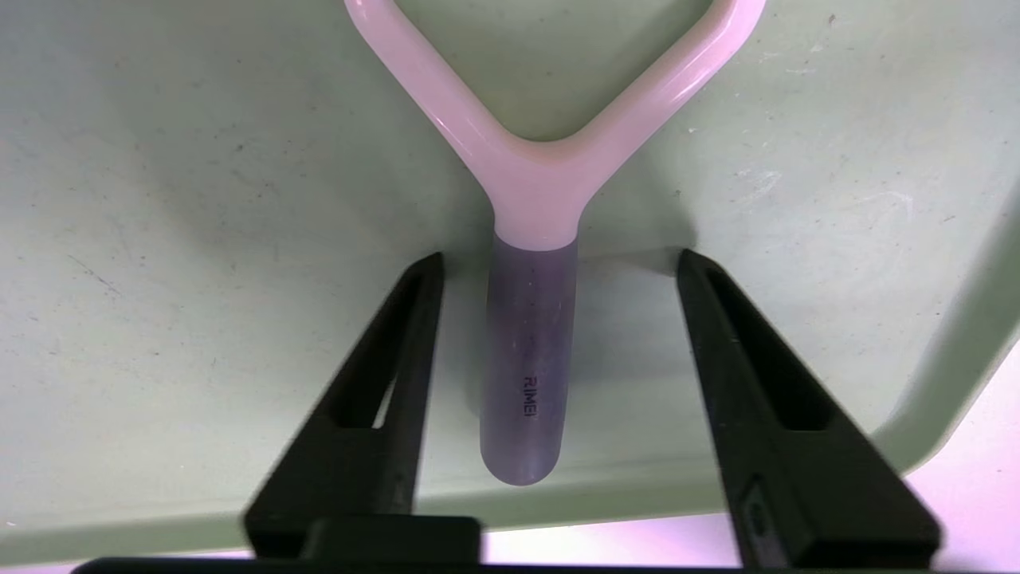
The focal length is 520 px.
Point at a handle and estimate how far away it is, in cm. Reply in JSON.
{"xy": [532, 276], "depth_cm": 10.7}
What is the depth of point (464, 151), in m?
0.095
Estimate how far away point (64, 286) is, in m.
0.126
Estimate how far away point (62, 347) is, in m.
0.141
